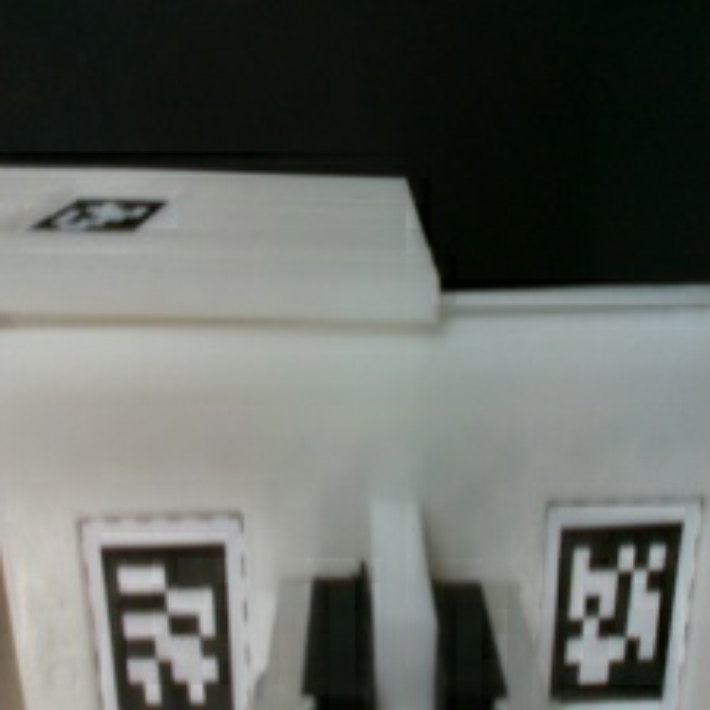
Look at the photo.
Guess how far the point at 562,128 is from the lens. Answer: About 12.3 cm
Guess how far the point at 540,77 is from the lens. Answer: About 12.0 cm
From where this photo was taken, how far away is the point at 122,45? Answer: About 12.1 cm
How far is the point at 461,194 from me, looking through this camera? Answer: About 12.6 cm
For the log: distance between the point at 540,77 and the point at 562,128? Answer: About 0.9 cm
Along the viewing direction, how far away is the point at 464,49? Answer: About 12.0 cm
